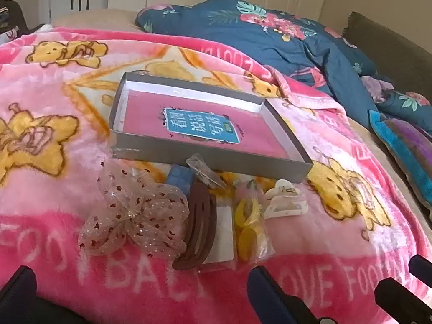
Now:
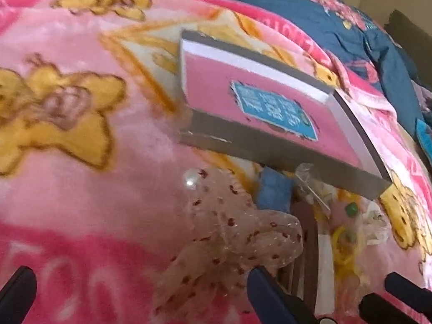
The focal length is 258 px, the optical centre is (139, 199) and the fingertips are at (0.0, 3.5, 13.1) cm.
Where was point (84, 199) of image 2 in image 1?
[45, 194]
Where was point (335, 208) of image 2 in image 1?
[239, 187]
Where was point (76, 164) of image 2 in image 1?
[41, 174]
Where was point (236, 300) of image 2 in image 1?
[143, 248]
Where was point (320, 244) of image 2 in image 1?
[218, 212]
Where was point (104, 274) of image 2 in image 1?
[55, 234]
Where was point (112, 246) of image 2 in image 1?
[60, 217]
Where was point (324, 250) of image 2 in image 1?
[223, 216]
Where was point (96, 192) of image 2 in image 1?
[53, 190]
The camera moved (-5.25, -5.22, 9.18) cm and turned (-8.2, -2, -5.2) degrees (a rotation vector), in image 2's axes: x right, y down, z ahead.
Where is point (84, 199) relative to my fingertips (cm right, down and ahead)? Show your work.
Same point in image 1: (45, 194)
Lens distortion: small
With the camera's turn undone = (45, 194) rotated by (8.2, 2, 5.2) degrees = (56, 149)
Shift in y = 149 - 199 = -50 px
Pixels from centre = 149 - 199 = -50 px
Depth = (focal length * move down - pixels from centre * move ahead) / shift = (258 * (-5.22) - (-50) * 9.18) / (-50) = (-1346.76 - (-459)) / (-50) = -887.76 / (-50) = 17.8 cm
Right of the camera = (x - centre x) * depth / focal length = (84 - 139) * 17.8 / 258 = -3.8 cm
Down from the camera = (y - centre y) * depth / focal length = (199 - 199) * 17.8 / 258 = 0.0 cm
Offset = (right, down, depth) - fingertips = (-3.8, 0.0, 17.8) - (0.0, 3.5, 13.1) = (-3.8, -3.5, 4.7) cm
Would closing now pinch that exact spot? no
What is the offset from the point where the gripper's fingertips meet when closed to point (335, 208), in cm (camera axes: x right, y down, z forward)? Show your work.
Same point in image 1: (239, 187)
Lens distortion: too large to triangulate
Depth: about 19.0 cm
Right of the camera: about 18.4 cm
Down from the camera: about 0.9 cm
Offset = (right, down, depth) - fingertips = (18.4, 0.9, 19.0) - (0.0, 3.5, 13.1) = (18.4, -2.6, 5.9) cm
Would closing now pinch that exact spot? no
